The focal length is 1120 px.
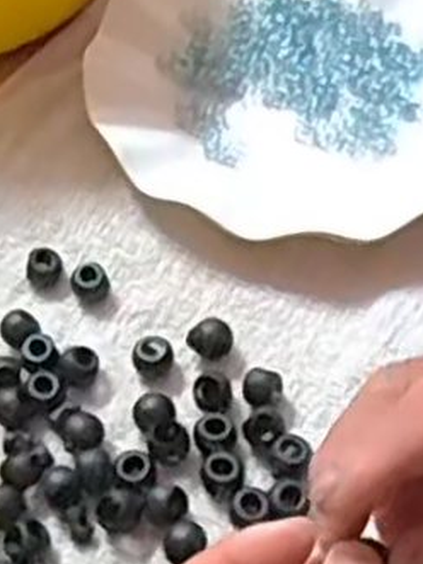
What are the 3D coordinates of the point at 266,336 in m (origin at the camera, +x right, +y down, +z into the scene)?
(0.021, 0.021, 0.437)

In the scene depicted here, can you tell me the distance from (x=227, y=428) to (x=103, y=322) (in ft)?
0.224

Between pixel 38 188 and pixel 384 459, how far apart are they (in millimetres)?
242

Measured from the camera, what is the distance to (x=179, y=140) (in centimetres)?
48.5

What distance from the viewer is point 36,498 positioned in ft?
1.281

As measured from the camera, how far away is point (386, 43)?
20.32 inches

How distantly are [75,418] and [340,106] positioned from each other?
19.2cm

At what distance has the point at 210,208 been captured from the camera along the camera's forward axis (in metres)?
0.448

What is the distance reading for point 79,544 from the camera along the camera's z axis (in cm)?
38.7

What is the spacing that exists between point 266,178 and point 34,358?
0.422 ft

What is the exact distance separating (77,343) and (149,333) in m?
0.028

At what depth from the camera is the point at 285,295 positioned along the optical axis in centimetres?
44.7

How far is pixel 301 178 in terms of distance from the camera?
477 millimetres

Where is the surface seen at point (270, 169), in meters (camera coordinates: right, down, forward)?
(0.025, -0.048, 0.480)

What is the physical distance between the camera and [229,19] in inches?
20.57

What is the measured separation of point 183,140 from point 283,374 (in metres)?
0.118

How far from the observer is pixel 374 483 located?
29.2cm

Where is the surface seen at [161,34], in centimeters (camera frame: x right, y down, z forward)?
(-2.3, -11.5, 51.7)
